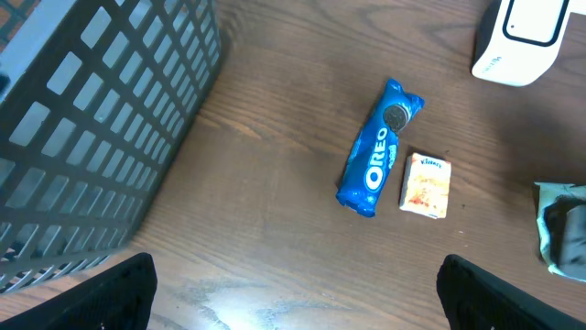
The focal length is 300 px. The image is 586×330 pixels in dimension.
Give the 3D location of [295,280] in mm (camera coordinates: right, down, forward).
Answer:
(0, 143, 374)

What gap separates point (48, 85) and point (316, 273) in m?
0.323

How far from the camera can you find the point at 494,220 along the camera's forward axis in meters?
0.393

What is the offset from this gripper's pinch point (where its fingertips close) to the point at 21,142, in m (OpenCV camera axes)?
(-0.156, -0.047, 0.073)

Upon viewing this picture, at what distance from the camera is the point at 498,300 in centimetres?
6.8

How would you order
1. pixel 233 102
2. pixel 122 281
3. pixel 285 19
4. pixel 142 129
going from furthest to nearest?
pixel 285 19 > pixel 233 102 > pixel 142 129 > pixel 122 281

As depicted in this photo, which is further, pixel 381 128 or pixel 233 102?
pixel 233 102

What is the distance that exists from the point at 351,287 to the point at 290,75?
0.309 m

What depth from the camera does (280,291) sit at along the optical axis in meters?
0.370

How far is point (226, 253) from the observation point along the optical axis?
382 mm

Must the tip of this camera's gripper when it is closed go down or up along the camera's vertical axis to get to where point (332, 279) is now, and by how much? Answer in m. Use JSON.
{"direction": "down", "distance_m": 0.109}

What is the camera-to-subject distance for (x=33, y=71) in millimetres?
158

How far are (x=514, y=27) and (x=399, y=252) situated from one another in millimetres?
335

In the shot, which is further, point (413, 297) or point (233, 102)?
point (233, 102)

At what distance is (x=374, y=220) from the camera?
39.3 centimetres

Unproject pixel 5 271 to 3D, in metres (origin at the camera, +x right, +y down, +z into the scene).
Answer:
(-0.191, 0.069, 0.194)

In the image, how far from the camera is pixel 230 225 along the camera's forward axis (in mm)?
391

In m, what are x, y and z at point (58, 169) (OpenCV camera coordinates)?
(-0.165, 0.002, 0.204)

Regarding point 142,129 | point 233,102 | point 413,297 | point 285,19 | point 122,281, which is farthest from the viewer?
point 285,19

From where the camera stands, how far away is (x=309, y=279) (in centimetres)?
37.4

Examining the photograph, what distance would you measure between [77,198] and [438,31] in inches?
20.74

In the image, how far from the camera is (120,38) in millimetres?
215

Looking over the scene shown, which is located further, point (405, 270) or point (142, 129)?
point (405, 270)

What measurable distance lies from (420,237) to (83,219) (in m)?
0.375

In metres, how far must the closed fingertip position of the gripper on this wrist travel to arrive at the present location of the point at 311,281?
0.300

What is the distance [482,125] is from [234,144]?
1.182 feet

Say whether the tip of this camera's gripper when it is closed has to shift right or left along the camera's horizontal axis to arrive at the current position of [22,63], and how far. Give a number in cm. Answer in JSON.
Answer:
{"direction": "left", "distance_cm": 14.2}
